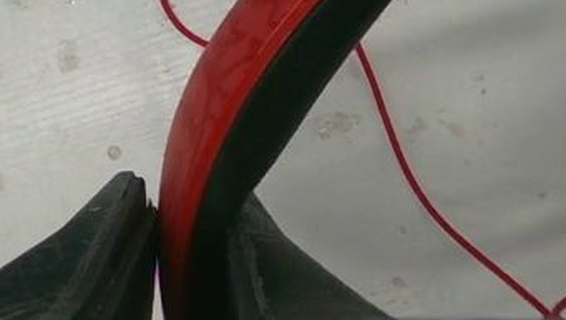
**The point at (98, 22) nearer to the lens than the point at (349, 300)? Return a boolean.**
False

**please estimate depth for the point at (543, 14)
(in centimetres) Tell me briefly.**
Its depth is about 32cm.

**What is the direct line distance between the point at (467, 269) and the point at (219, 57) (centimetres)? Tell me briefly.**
Close to 24cm.

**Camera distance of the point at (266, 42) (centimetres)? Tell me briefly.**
Estimated at 10cm.

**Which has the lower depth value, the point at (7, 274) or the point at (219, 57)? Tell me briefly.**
The point at (7, 274) is closer to the camera.

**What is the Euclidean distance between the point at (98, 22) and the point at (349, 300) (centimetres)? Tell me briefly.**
Just about 26cm.

